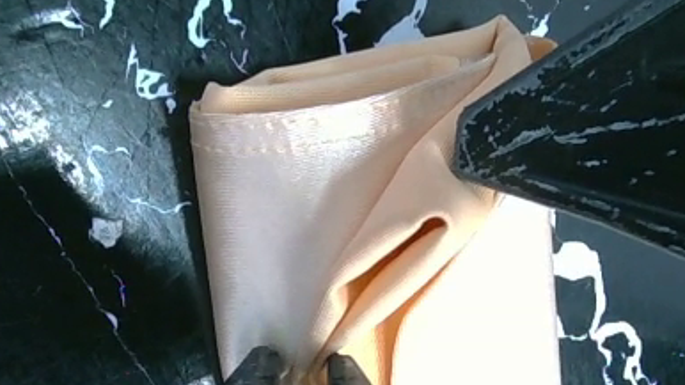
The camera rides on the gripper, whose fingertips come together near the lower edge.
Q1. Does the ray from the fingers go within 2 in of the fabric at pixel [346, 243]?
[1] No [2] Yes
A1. [2]

